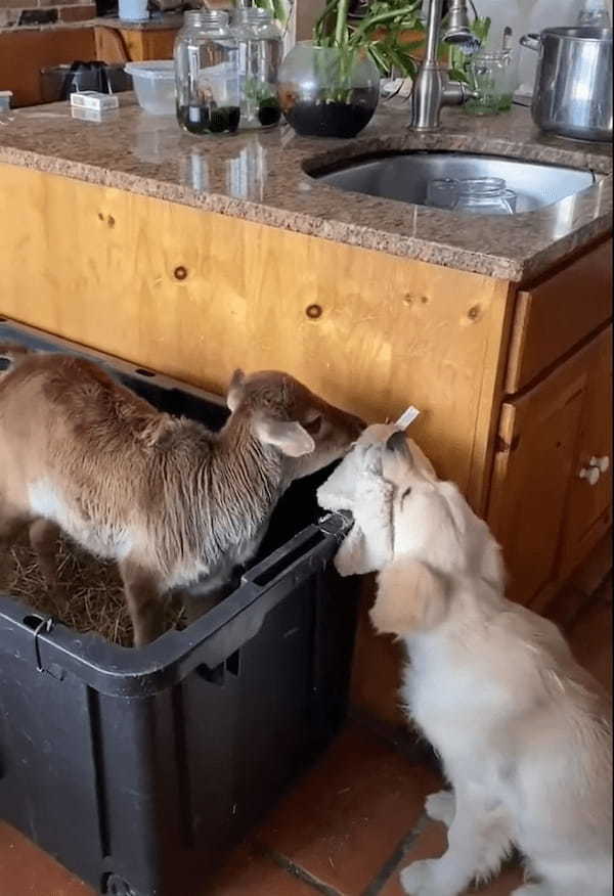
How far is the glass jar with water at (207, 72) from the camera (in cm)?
164.6
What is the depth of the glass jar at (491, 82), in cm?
191.6
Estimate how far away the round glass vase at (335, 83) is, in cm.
160.2
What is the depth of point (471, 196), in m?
1.696
